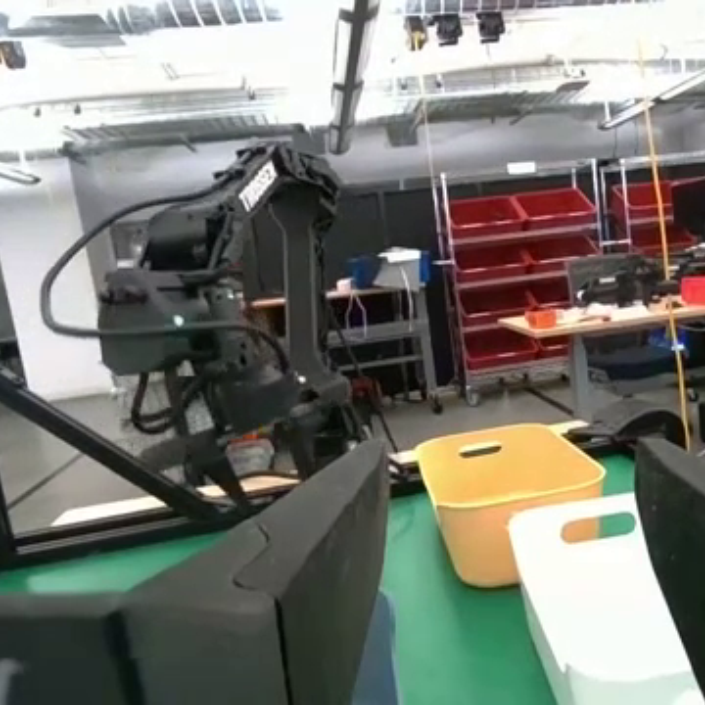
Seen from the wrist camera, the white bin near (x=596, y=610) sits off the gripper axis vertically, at 24.0 cm down.
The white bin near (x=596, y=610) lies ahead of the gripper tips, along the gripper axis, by 23.0 cm.
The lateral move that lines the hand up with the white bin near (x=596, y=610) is 8.5 cm to the right.
